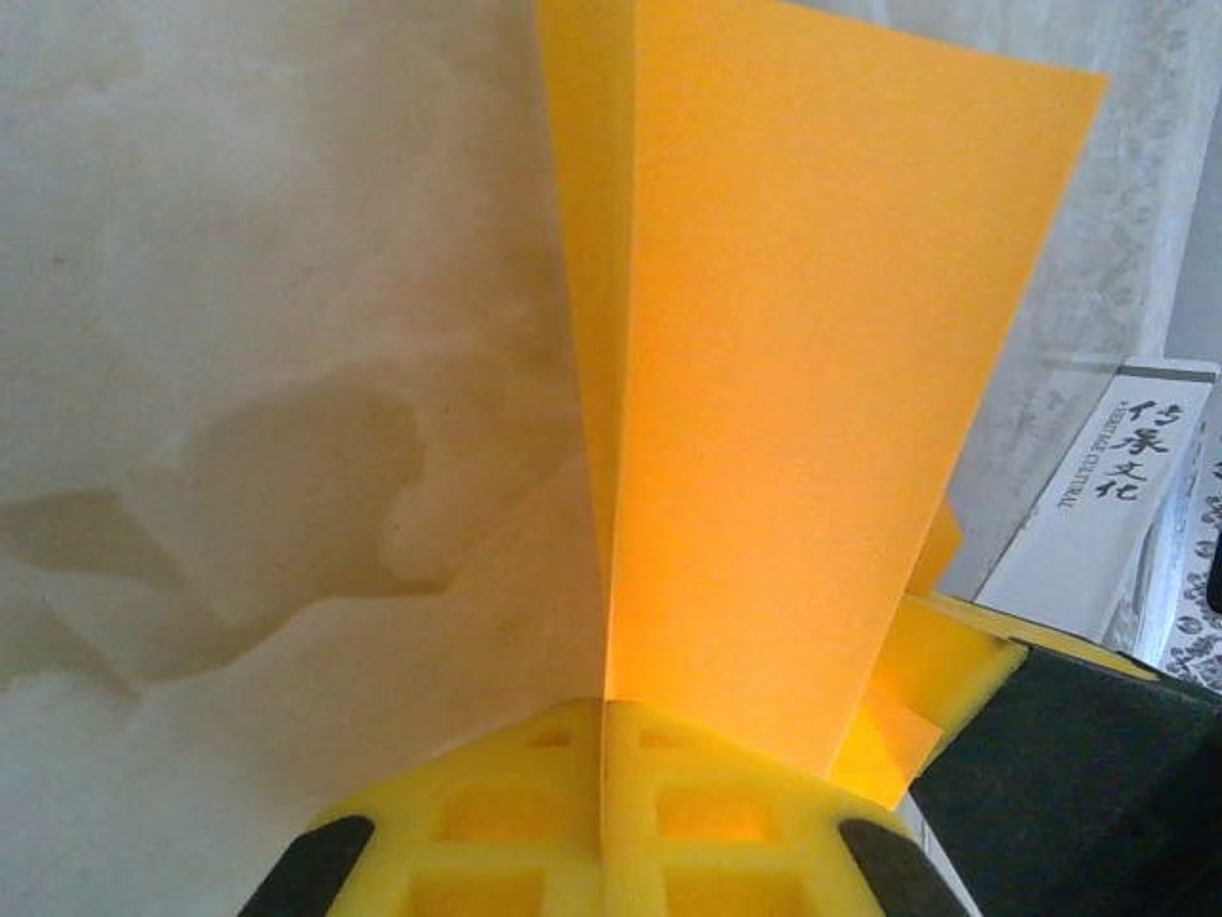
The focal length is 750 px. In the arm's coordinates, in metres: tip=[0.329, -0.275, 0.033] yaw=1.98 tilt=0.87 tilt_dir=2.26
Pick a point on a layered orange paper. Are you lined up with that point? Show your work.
Layered orange paper: at (808, 199)
Spot straight below the gripper: (510, 689)
Offset right in the picture: about 0.048 m
Offset up in the picture: about 0.068 m
Picture right, in the arm's axes = (cos(yaw), sin(yaw)) = (cos(1.98), sin(1.98)) = (-0.398, 0.917)
Picture up, in the arm's axes = (-sin(yaw), cos(yaw)) = (-0.917, -0.398)
Move = offset right * picture right + offset up * picture up = 0.048 * (-0.398, 0.917) + 0.068 * (-0.917, -0.398) = (-0.081, 0.017) m
Goal = tip + move = (0.329, -0.275) + (-0.081, 0.017) = (0.248, -0.258) m
Length of the move = sqrt((-0.081)^2 + 0.017^2) = 0.083 m
Lined up (within 0.02 m)? 0.083 >= 0.02, so no
